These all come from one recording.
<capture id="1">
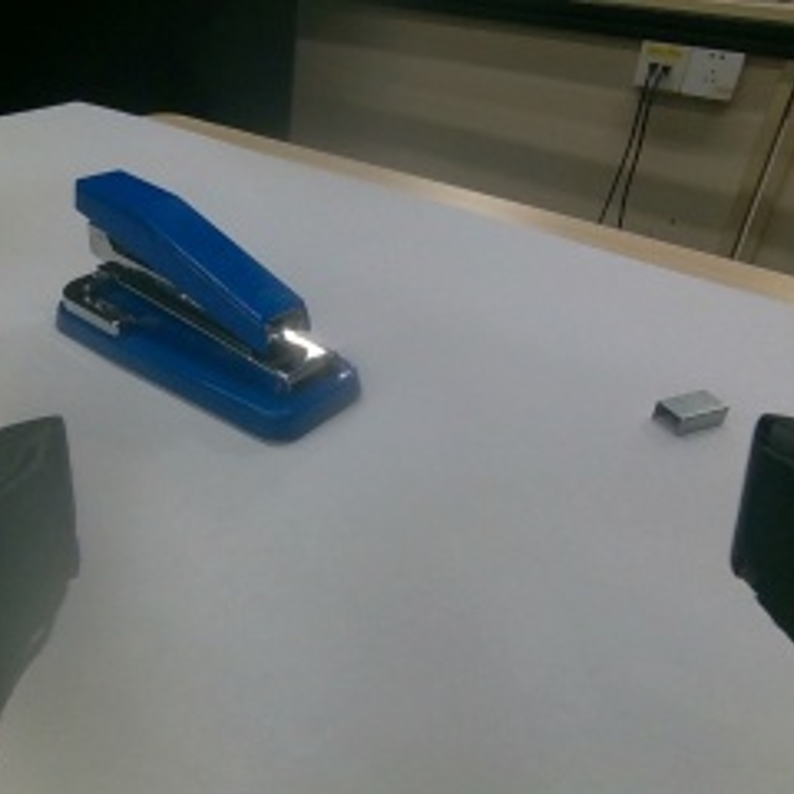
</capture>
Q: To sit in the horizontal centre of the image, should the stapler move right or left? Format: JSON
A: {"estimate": "right"}
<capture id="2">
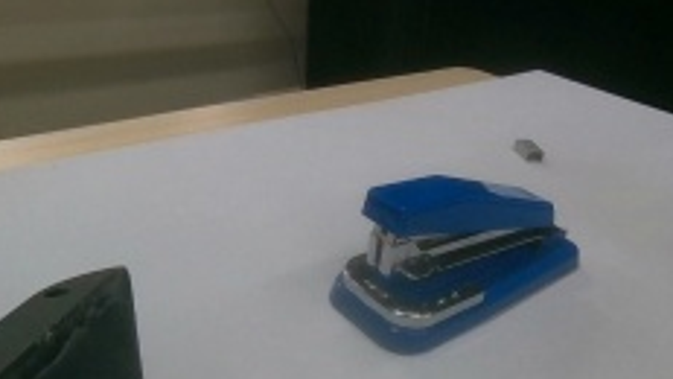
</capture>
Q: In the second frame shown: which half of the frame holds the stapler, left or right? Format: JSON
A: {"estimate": "right"}
